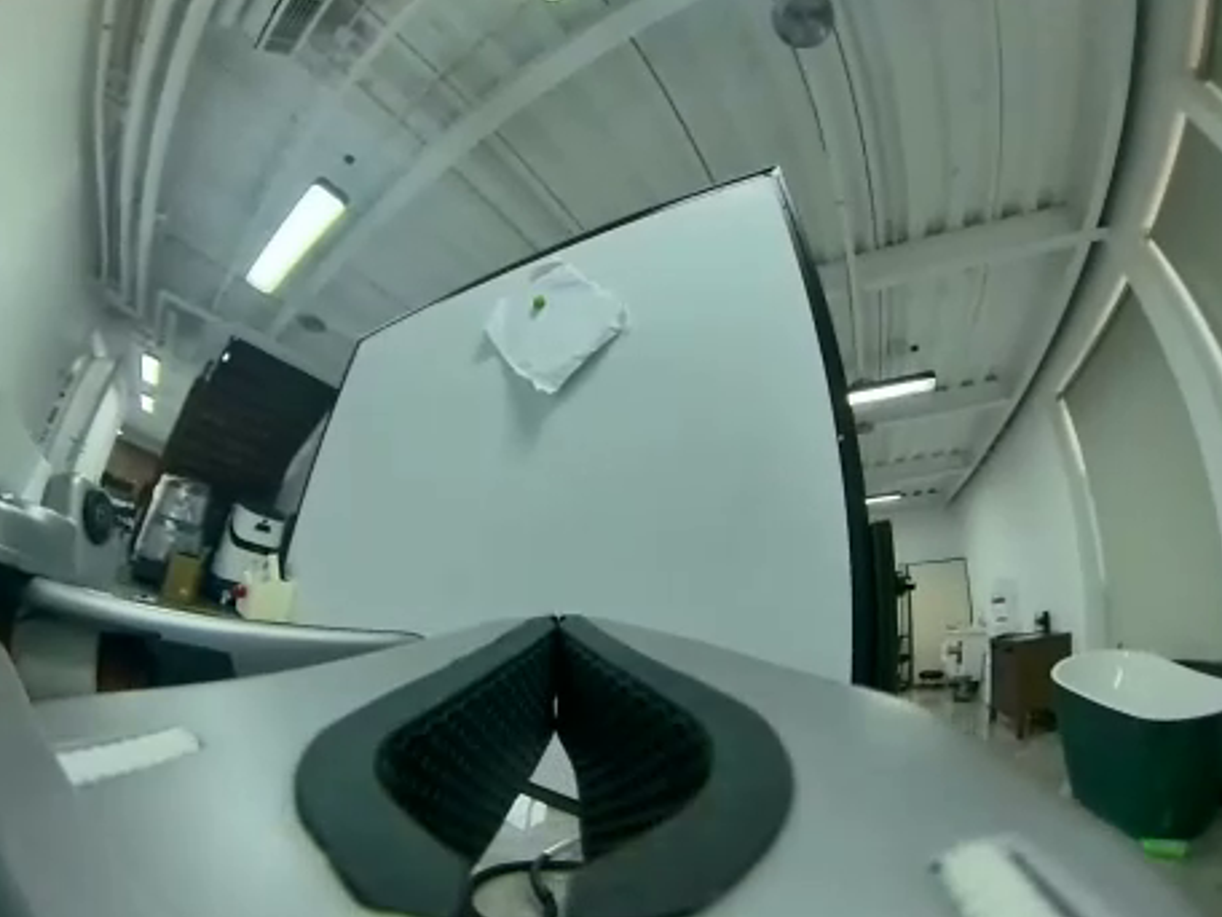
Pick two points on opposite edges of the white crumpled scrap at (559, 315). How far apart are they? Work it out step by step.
Actual size ≈ 20.0 cm
Opposite edges: (504, 365), (596, 282)
Size in the image = √((596 - 504)² + (365 - 282)²) = 124 px
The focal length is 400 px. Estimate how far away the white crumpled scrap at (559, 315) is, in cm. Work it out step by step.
Distance = focal length × actual size / size in the image = 400 × 20.0 / 124 = 64.5 cm
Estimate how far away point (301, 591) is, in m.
0.754
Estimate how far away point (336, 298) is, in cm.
264.4
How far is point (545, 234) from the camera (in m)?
2.039
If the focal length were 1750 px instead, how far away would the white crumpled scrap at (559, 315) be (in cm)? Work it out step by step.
Distance = focal length × actual size / size in the image = 1750 × 20.0 / 124 = 282.3 cm
